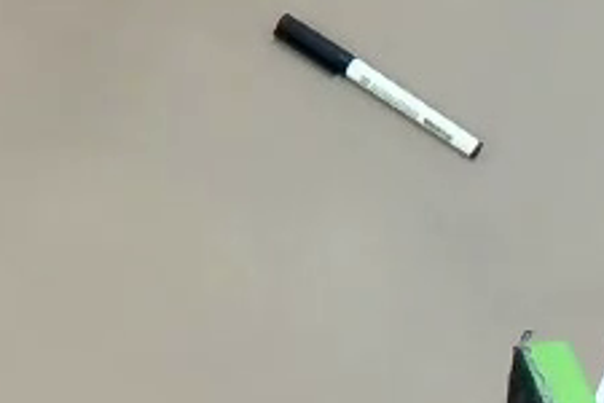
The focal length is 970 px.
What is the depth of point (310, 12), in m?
0.572
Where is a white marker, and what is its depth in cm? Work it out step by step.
Location: (296, 33)
Opposite edges: (278, 22), (479, 151)
Apparent size = √((479 − 278)² + (151 − 22)²) = 239 px
True size ≈ 13.7 cm
Depth = focal length × true size / apparent size = 970 × 13.7 / 239 = 55.6 cm
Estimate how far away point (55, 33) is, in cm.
59.3
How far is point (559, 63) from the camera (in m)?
0.536
